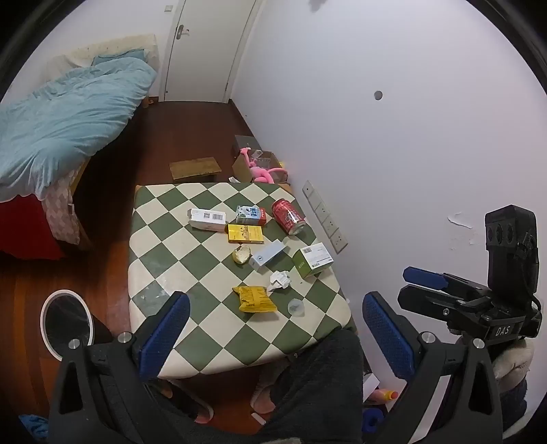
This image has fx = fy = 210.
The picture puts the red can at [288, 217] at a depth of sixty-one centimetres.
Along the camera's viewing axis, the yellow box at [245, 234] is fifty-eight centimetres out.
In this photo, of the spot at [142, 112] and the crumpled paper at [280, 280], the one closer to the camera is the crumpled paper at [280, 280].
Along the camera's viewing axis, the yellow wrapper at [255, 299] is forty-two centimetres out.
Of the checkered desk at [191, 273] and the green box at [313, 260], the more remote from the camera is the green box.
